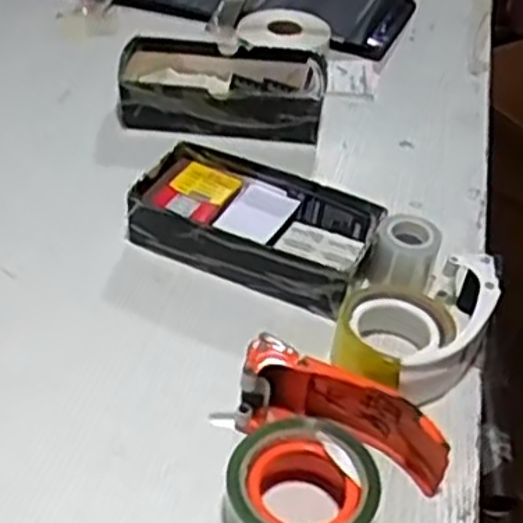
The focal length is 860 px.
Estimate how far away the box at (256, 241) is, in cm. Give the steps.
Edges: (136, 180), (361, 264)
Physical size: about 21.9 cm
Size in the image = sqrt((361 - 136)^2 + (264 - 180)^2) = 240 px
Depth = focal length * physical size / size in the image = 860 * 21.9 / 240 = 78.5 cm
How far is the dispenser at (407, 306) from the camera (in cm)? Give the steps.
Edges: (433, 223), (361, 375)
Physical size: about 13.6 cm
Size in the image = sqrt((433 - 361)^2 + (375 - 223)^2) = 168 px
Depth = focal length * physical size / size in the image = 860 * 13.6 / 168 = 69.6 cm
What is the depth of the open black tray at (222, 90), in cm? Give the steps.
Edges: (118, 80), (324, 98)
Physical size: about 22.8 cm
Size in the image = sqrt((324 - 118)^2 + (98 - 80)^2) = 207 px
Depth = focal length * physical size / size in the image = 860 * 22.8 / 207 = 94.7 cm
